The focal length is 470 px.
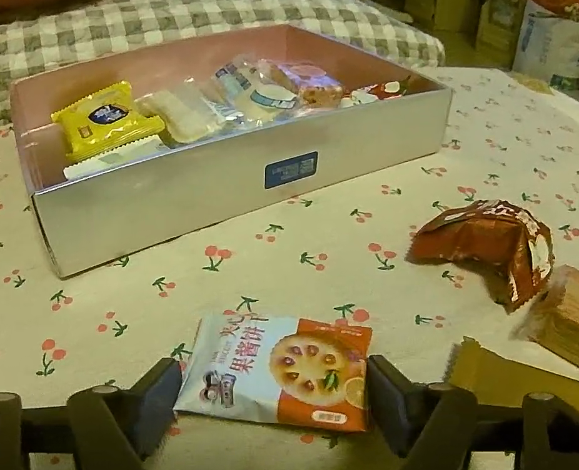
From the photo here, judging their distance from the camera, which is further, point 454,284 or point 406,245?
point 406,245

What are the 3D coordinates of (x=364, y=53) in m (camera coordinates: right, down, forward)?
(0.057, -0.138, 0.332)

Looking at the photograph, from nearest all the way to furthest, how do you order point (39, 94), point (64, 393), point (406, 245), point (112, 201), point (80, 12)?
point (64, 393), point (112, 201), point (406, 245), point (39, 94), point (80, 12)

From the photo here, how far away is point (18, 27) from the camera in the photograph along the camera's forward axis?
0.34m

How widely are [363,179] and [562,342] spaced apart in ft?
0.48

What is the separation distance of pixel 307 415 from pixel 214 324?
49 mm

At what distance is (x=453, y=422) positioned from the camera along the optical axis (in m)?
0.08

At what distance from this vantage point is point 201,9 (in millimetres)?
390

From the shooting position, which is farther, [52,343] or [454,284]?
[454,284]

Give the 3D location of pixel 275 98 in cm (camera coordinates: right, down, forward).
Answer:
(-0.9, -8.8, 29.2)

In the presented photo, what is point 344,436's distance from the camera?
14.2 cm

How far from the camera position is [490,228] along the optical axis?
0.618ft

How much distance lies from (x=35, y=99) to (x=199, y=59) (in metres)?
0.14

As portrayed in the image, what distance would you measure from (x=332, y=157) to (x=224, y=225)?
0.07 m

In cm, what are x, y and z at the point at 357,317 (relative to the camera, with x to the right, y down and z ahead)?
(2.7, 3.2, 18.2)

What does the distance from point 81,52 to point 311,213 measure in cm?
26.1

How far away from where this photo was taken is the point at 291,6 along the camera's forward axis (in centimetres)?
41.9

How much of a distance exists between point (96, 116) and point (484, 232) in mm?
243

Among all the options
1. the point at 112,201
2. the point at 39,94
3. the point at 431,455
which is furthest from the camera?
the point at 39,94

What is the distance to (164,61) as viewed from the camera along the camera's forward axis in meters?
0.35

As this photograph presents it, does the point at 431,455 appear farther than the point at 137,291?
No

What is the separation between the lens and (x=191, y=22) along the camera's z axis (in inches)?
15.07

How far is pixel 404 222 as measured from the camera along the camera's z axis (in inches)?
9.21
